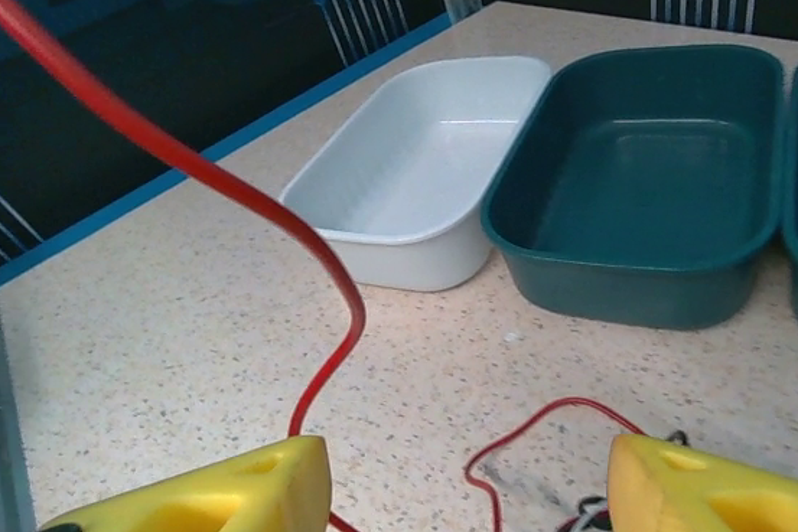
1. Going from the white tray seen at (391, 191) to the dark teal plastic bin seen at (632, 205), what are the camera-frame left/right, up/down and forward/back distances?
18.6 centimetres right, then 2.1 centimetres down, then 9.5 centimetres back
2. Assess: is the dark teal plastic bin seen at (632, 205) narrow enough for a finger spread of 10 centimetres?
No
